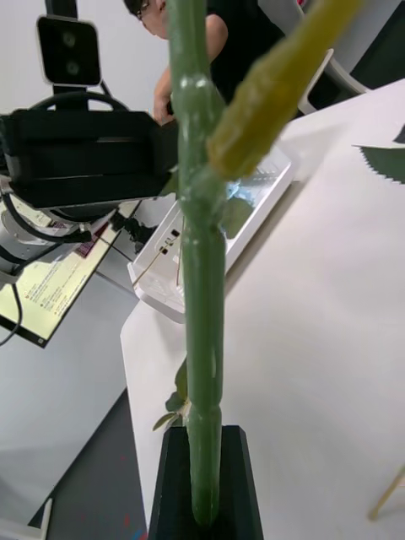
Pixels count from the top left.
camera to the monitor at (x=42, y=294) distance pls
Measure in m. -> Approximately 1.825 m
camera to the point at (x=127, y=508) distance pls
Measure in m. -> Approximately 1.748 m
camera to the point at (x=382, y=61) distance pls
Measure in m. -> Approximately 2.382 m
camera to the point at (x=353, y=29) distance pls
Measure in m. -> Approximately 2.543 m
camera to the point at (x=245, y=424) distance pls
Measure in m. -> Approximately 0.373 m
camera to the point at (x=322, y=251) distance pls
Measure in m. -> Approximately 0.436 m
